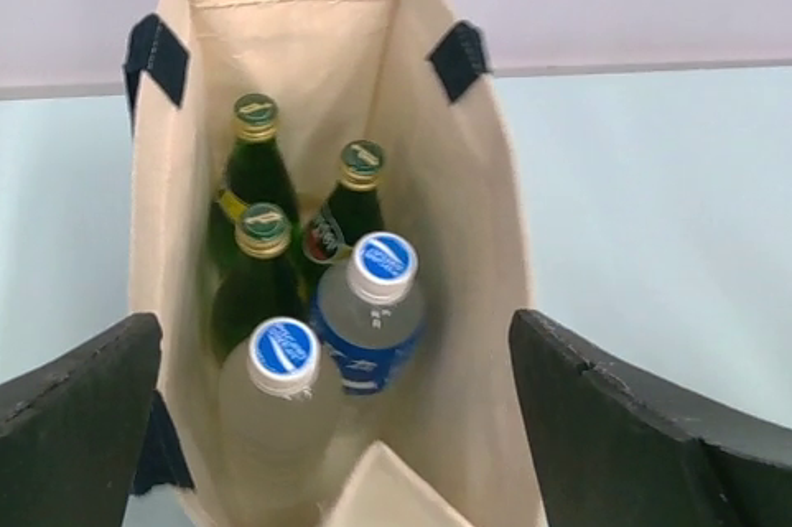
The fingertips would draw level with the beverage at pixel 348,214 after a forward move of 0.186m.
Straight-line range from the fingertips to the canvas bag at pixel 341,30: 0.281m.
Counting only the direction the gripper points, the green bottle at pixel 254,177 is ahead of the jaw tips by 0.215m.
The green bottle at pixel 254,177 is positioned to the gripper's left.
